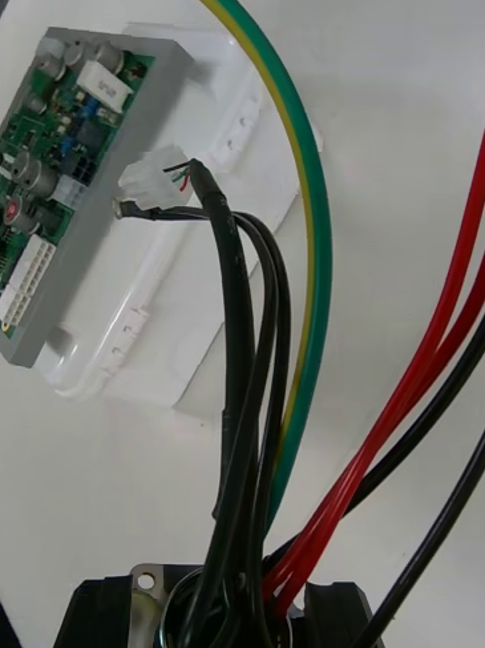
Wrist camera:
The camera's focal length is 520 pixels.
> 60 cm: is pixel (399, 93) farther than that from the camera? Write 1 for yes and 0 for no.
0
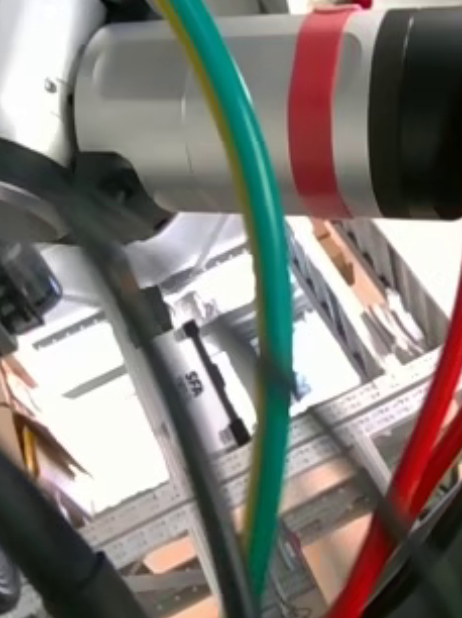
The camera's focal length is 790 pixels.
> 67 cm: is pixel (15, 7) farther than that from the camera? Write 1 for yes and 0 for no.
0
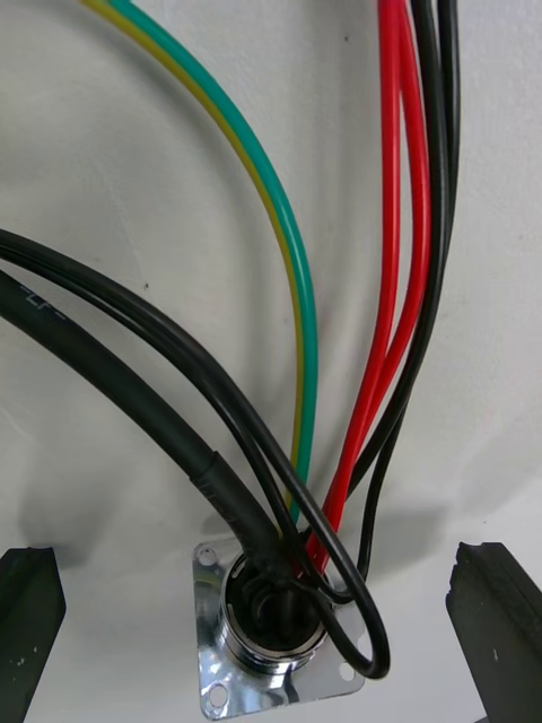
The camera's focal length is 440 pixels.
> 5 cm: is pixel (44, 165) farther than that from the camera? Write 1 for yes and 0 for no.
1
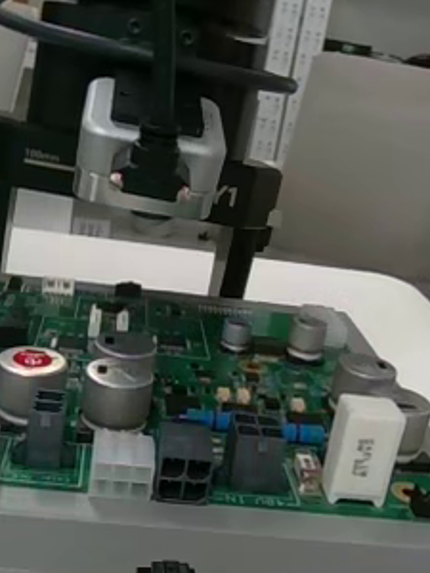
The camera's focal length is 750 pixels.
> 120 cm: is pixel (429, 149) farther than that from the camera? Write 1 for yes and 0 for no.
1
